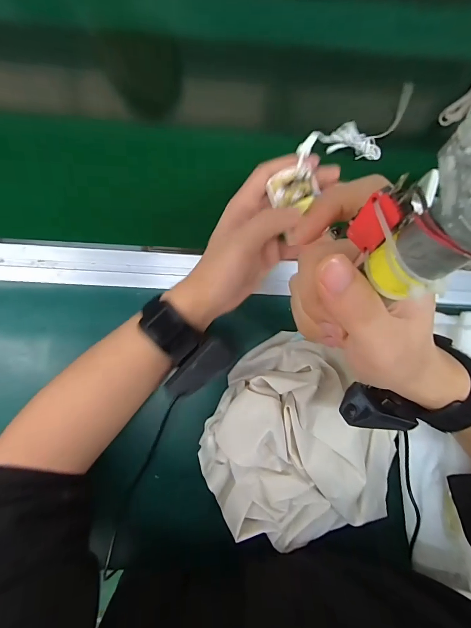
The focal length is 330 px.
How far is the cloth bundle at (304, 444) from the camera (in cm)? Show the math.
Edges: (291, 331), (291, 551)
Real size: about 22.4 cm
Size in pixels = 551 - 331 = 220 px
Depth = focal length * real size / size in pixels = 330 * 22.4 / 220 = 33.6 cm
